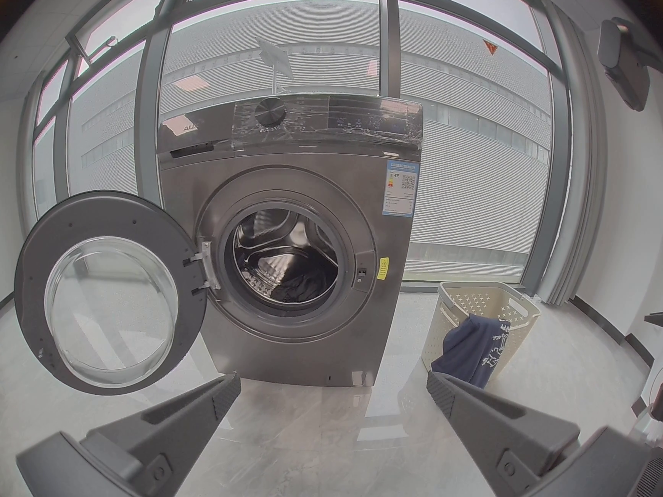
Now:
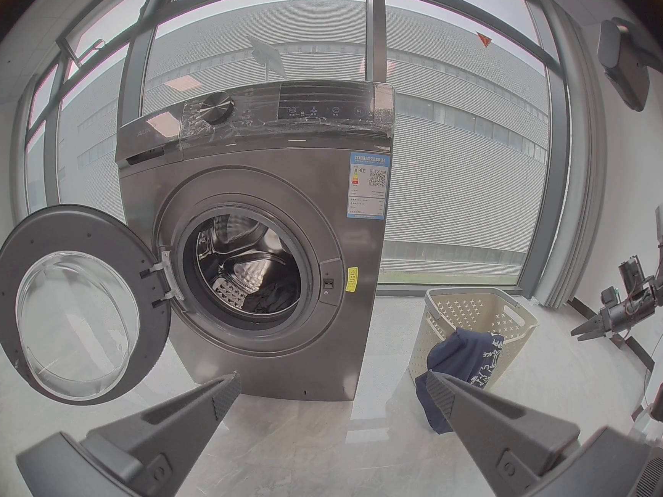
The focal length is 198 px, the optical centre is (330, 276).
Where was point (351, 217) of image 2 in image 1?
[385, 214]
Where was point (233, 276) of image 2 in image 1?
[256, 270]
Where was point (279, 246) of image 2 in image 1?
[304, 241]
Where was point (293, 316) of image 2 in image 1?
[327, 303]
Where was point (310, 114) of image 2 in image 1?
[355, 125]
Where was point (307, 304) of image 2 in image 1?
[341, 291]
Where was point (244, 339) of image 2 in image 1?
[277, 326]
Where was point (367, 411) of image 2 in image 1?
[386, 395]
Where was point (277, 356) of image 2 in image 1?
[308, 342]
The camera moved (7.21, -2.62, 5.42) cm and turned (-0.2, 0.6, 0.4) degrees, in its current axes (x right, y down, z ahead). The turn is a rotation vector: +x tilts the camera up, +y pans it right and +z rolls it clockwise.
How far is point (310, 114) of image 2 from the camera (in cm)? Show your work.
Same point in image 1: (355, 125)
Lens distortion: too large to triangulate
Depth ≈ 25.3 cm
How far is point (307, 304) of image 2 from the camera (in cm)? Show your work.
Same point in image 1: (341, 291)
Lens distortion: small
With the camera's turn undone = (341, 291) rotated by (0.2, -0.6, -0.4) degrees = (339, 290)
Shift in x = 339 − 307 = 32 px
Pixels from centre = 339 − 330 = 9 px
Depth = (focal length × move right − pixels from centre × move ahead) / shift = (198 × 7.21 − 9 × 5.42) / 32 = (1427.58 − 48.78) / 32 = 1378.8 / 32 = 43.1 cm
